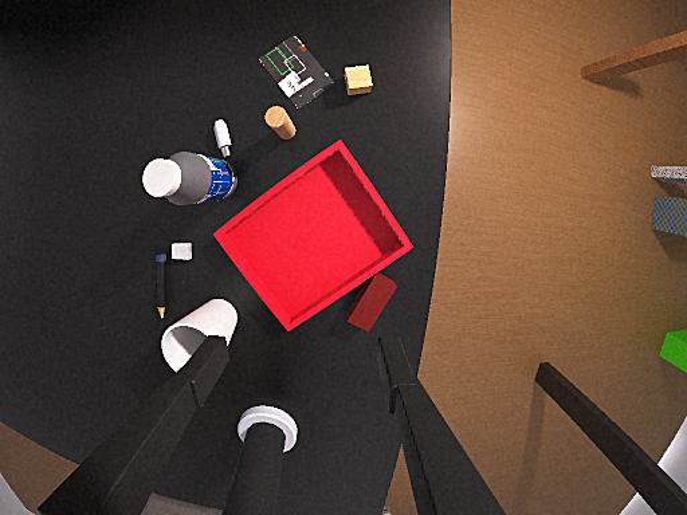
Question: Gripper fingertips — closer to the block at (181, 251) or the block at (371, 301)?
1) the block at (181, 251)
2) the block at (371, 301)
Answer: 2)

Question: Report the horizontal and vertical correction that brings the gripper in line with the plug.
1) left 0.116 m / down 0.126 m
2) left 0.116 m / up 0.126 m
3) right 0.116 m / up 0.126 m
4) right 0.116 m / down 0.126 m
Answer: 2)

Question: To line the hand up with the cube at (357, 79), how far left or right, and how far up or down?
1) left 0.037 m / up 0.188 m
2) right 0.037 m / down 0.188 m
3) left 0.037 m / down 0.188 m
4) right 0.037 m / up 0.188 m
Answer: 4)

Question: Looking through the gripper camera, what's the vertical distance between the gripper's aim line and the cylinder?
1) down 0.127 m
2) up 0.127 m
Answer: 2)

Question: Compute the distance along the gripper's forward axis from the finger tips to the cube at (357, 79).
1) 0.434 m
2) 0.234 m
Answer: 2)

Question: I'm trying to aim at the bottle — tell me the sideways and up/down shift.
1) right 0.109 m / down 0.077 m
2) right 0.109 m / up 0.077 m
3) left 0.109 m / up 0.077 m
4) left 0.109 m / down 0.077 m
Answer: 3)

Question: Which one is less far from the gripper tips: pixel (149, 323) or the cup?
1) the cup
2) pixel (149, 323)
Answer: 1)

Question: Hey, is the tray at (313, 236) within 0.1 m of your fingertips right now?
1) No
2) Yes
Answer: 1)

